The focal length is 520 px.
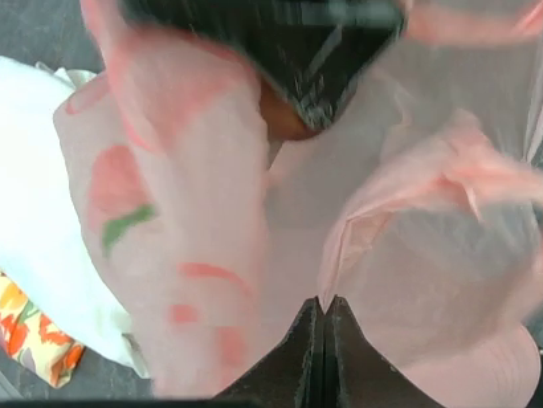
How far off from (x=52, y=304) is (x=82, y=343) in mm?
46

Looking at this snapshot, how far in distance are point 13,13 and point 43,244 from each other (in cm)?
23.3

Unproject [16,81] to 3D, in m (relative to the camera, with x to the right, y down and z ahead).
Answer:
(-0.197, -0.094, 0.435)

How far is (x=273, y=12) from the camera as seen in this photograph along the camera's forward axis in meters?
0.181

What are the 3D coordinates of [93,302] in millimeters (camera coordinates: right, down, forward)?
(-136, 77, 412)

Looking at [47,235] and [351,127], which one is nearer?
[351,127]

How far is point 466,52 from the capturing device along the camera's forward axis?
0.285 m

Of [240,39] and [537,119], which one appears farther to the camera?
[537,119]

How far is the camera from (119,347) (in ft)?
1.294

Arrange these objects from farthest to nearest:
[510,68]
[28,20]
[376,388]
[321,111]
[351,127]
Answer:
1. [28,20]
2. [351,127]
3. [510,68]
4. [321,111]
5. [376,388]

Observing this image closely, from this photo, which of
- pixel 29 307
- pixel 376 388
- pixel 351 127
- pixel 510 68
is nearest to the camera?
pixel 376 388

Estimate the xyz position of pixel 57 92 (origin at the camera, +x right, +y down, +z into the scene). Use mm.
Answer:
(-162, -84, 423)

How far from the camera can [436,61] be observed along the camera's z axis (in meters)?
0.289

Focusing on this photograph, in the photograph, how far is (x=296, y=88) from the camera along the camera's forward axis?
227mm

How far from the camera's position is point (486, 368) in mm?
301

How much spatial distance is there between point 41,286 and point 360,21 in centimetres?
34.7

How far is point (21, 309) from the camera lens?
1.472ft

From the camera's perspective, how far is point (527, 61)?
0.288 metres

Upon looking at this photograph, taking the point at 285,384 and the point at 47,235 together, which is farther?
the point at 47,235

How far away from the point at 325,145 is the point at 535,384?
0.659 feet

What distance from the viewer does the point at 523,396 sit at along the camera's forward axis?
0.985 feet

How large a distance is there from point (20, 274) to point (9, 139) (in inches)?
4.20

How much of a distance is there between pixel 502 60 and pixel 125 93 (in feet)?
0.694
